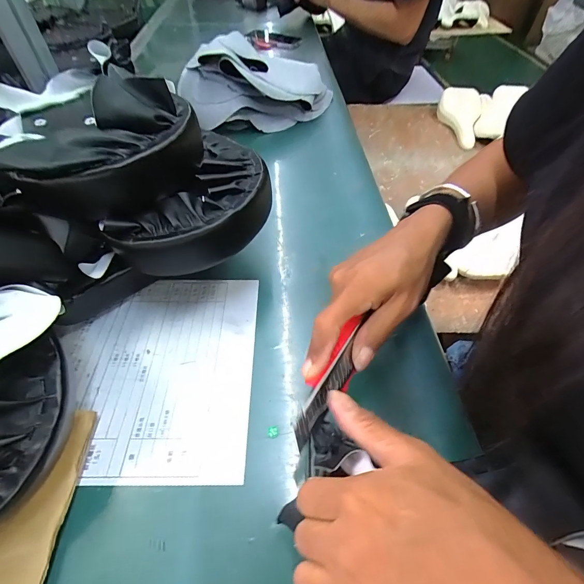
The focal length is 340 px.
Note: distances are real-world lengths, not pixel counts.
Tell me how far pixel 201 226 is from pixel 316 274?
0.540 feet

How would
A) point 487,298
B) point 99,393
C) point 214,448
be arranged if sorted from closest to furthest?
point 214,448
point 99,393
point 487,298

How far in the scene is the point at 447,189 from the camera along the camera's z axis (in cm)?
30.8

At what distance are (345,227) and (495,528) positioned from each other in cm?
39.8

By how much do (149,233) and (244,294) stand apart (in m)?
0.123

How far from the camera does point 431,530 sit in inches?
5.80

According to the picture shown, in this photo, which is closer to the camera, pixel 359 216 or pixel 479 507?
pixel 479 507

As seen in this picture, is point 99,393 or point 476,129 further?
point 476,129

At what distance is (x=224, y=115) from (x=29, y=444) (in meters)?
0.577

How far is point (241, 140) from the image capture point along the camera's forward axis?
62.0 centimetres

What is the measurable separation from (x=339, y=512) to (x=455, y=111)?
121.9 cm

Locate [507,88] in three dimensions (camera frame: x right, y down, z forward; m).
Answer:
(0.675, -0.638, 1.061)

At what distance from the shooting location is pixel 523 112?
28.8 centimetres

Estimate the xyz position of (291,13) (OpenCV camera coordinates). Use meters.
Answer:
(-0.002, -0.869, 1.056)

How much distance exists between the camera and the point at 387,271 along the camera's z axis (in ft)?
0.797

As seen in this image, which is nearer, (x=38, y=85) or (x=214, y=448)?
(x=214, y=448)

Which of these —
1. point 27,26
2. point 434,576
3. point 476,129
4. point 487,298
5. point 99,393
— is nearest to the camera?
point 434,576

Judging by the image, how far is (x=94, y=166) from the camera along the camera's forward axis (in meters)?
0.263

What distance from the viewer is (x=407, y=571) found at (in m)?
0.142

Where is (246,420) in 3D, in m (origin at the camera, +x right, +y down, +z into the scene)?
(-0.039, 0.110, 0.290)

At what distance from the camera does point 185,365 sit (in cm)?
32.3

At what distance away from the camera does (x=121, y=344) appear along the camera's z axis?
0.338 m

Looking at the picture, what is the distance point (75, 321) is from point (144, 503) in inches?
7.42
